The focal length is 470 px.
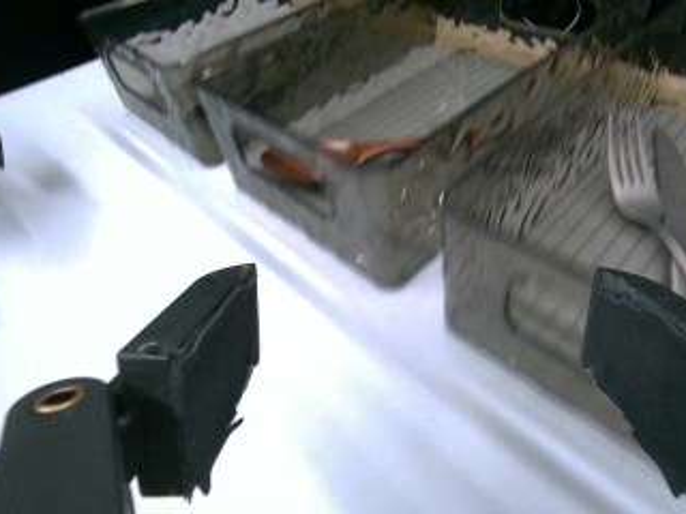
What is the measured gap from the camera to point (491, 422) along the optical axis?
0.181 m

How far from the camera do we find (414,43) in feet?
1.280

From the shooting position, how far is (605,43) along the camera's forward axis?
0.254 m

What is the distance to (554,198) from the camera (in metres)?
0.255

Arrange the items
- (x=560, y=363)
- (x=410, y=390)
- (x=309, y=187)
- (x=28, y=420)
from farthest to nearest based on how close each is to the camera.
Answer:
(x=309, y=187)
(x=410, y=390)
(x=560, y=363)
(x=28, y=420)

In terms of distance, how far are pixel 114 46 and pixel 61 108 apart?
0.518 feet

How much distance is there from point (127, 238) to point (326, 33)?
19.8 centimetres

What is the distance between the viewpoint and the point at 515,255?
0.152 m

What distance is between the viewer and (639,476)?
15.7 cm

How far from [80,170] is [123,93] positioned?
0.263 ft

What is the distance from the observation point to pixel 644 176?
0.264m

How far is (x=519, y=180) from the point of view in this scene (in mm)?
213

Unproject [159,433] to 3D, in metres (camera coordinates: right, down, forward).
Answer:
(-0.025, 0.024, 0.066)

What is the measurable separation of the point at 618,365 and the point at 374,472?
0.120 meters

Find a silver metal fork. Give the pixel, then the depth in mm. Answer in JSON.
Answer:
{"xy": [637, 178], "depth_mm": 264}

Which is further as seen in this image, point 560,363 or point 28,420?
point 560,363

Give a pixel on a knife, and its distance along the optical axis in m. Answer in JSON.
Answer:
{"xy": [678, 193], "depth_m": 0.250}

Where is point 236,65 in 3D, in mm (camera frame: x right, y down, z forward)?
(-67, -122, 301)

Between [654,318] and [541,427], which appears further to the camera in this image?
[541,427]
